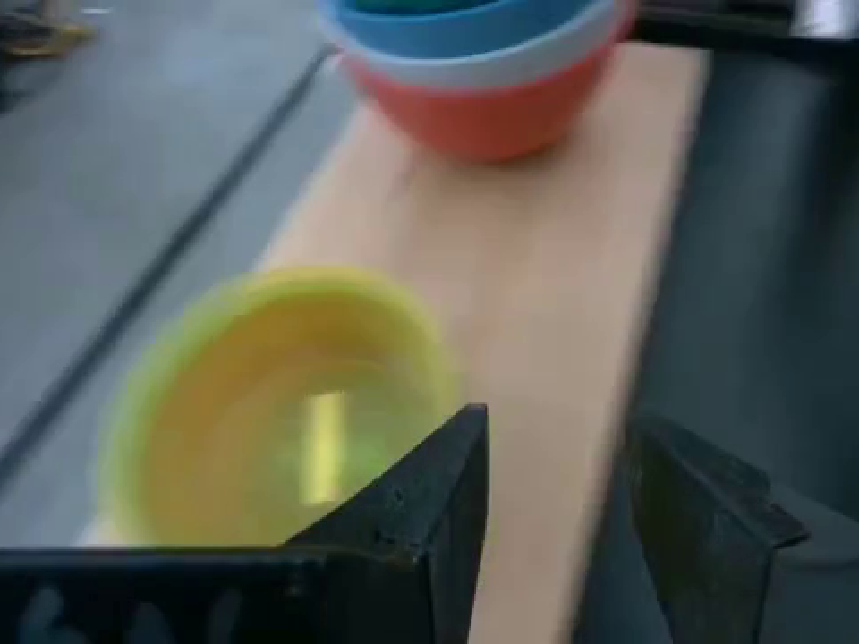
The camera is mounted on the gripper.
The correct sideways move for the gripper to line up with the blue bowl at x=466, y=33 is to the left.
Direction to move the gripper sideways, away from the red bowl at x=476, y=124: right.
